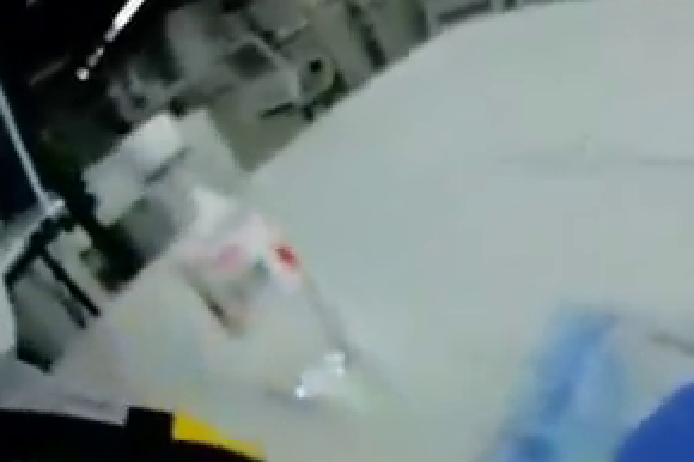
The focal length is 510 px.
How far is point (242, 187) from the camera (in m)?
0.697
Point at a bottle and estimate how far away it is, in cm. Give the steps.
Location: (235, 257)
Opposite edges: (190, 285), (279, 228)
Apparent size = sqrt((279 - 190)^2 + (285 - 228)^2) = 106 px
True size ≈ 5.3 cm
Distance = focal length * true size / apparent size = 510 * 5.3 / 106 = 25.5 cm
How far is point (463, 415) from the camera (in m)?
0.236
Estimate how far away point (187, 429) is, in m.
0.201
